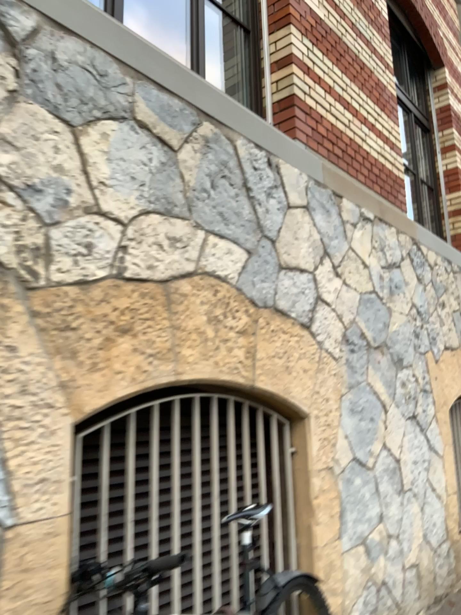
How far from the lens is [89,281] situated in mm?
1691

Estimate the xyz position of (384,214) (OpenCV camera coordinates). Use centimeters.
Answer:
(108, -61, 360)

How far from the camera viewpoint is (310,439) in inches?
99.0

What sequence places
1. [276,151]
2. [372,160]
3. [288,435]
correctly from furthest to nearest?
[372,160]
[276,151]
[288,435]

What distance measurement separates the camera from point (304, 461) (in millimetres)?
2477

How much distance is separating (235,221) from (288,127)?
47.5 inches

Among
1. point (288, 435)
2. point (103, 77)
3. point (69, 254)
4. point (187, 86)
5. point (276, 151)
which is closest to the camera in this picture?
point (69, 254)

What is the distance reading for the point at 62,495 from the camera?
1.50 metres

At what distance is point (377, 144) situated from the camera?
4.09 meters

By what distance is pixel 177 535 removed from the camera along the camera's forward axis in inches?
79.1

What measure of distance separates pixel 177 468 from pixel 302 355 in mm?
871

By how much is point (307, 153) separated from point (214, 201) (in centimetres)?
95

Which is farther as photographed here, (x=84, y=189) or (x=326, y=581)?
(x=326, y=581)

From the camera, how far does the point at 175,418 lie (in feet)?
6.45

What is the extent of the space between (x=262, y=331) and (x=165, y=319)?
0.57m

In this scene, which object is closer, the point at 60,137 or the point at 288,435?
the point at 60,137

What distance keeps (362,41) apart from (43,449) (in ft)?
13.3

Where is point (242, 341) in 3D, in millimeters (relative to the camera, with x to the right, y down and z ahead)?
(56, 174, 2230)

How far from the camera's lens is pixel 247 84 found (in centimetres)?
347

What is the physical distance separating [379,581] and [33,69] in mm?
2998

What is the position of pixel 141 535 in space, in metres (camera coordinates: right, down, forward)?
(-0.34, 0.92, 2.01)

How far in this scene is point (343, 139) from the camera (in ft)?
11.9

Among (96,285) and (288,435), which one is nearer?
(96,285)
